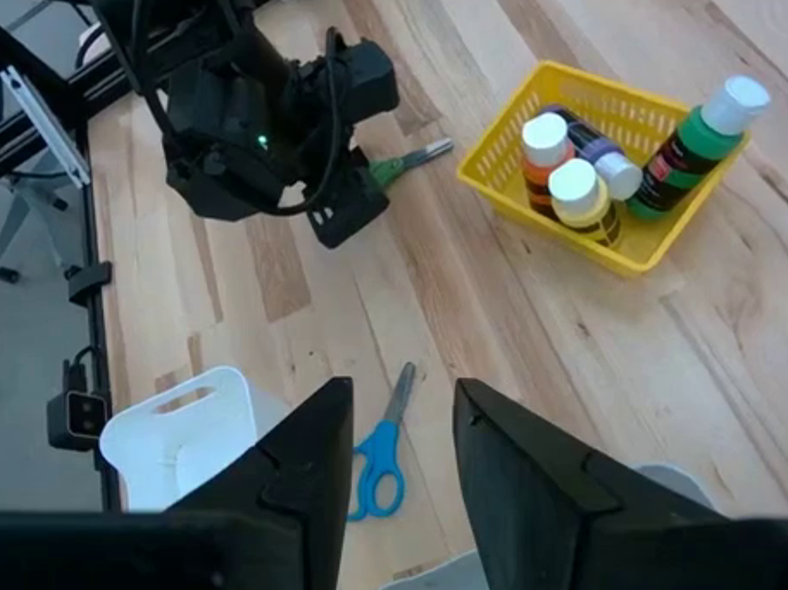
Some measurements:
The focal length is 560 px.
The gap between the jaw tips and the basket located at <637, 118> is about 36.8 cm.
For the fingers to point right at the green bottle, the wrist-cam view says move up.
The arm's lateral step to align the jaws with the green bottle is 19.6 cm to the right.
The green bottle sits 33.5 cm from the camera.
